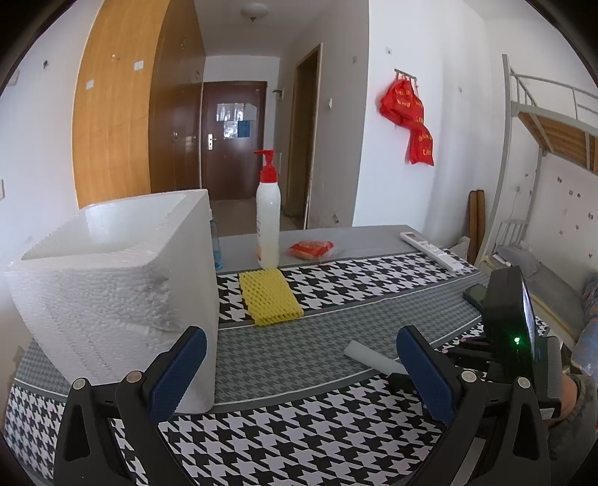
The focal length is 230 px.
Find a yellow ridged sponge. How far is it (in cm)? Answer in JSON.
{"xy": [271, 301], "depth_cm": 30.1}
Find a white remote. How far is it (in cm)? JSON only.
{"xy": [441, 257], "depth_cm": 45.3}
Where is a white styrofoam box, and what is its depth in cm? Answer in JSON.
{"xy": [107, 292], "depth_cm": 9.0}
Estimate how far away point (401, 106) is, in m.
1.063
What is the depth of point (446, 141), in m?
1.397
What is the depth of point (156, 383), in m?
0.061
